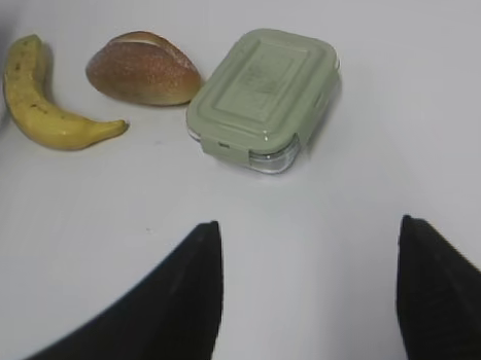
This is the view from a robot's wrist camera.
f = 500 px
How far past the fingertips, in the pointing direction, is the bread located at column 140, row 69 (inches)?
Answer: Approximately 14.7 inches.
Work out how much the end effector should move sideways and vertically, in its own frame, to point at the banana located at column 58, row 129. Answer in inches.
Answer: Left: 8.9 inches, down: 4.1 inches.
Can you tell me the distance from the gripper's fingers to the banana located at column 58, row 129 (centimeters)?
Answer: Approximately 42.7 centimeters.
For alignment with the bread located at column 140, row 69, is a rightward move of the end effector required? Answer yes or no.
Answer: No.
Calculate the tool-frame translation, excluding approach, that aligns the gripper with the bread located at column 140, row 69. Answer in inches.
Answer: Left: 6.0 inches, down: 2.2 inches.
